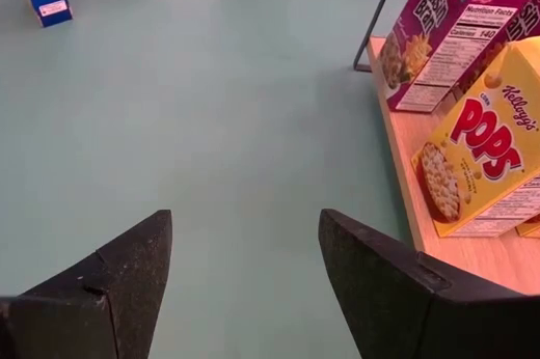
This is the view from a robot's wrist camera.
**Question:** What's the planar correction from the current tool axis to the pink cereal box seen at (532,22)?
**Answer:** 22.5 cm to the right, then 7.2 cm up

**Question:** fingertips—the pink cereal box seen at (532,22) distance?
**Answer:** around 29.9 cm

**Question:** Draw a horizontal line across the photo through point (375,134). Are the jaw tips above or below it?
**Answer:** below

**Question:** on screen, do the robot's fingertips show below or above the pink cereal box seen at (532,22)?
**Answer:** below

